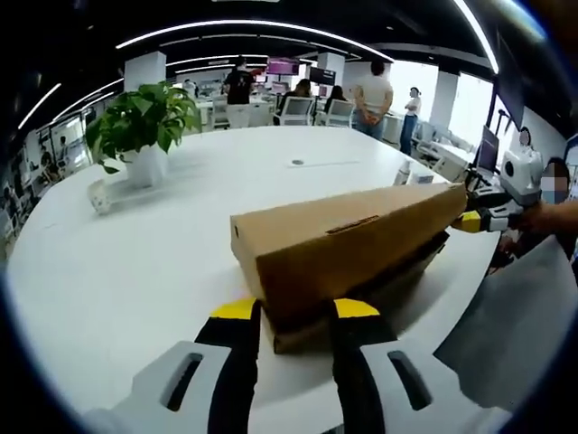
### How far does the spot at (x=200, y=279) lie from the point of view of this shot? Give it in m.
0.246 m or so.

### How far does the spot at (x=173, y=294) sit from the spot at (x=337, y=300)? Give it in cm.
I get 24.0 cm.

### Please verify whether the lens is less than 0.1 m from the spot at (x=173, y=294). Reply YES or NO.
NO.

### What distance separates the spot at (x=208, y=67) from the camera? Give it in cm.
About 446.4 cm.

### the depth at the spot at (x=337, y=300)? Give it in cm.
Estimated at 10.1 cm.

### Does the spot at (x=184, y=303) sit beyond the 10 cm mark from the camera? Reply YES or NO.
YES.

